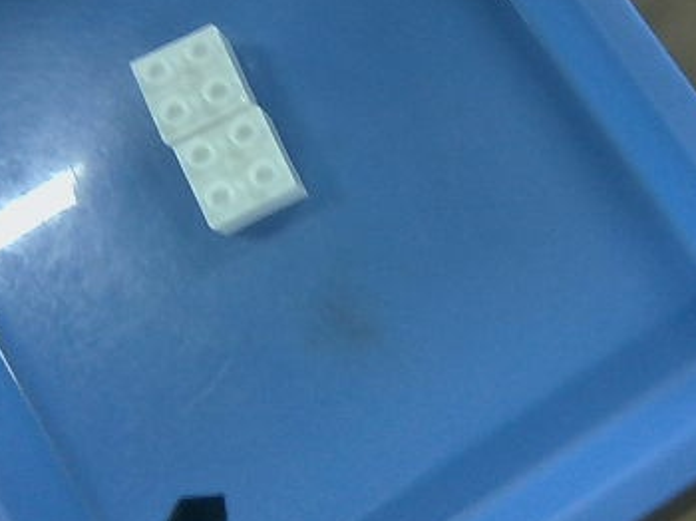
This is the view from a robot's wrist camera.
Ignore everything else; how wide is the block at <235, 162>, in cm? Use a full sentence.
To grasp the block at <235, 162>, the gripper must open about 3.4 cm.
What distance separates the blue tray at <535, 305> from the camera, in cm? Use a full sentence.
Along the camera's viewing axis, the blue tray at <535, 305> is 31.2 cm out.
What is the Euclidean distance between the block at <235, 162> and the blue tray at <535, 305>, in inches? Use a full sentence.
The distance from the block at <235, 162> to the blue tray at <535, 305> is 4.4 in.
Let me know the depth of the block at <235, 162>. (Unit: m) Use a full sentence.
The block at <235, 162> lies at roughly 0.307 m from the camera.
